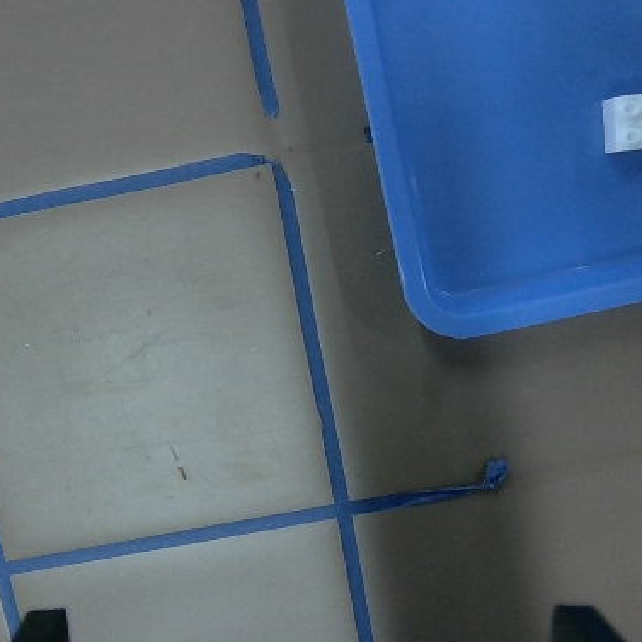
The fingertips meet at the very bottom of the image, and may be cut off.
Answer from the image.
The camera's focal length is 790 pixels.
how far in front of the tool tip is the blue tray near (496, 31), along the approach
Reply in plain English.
Only counting the approach direction, the blue tray near (496, 31) is forward of the fingertip plane by 35.1 centimetres.
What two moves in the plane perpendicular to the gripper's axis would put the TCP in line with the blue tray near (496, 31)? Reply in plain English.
The alignment correction needed for the blue tray near (496, 31) in the gripper's own frame is 13.4 centimetres right and 20.5 centimetres up.
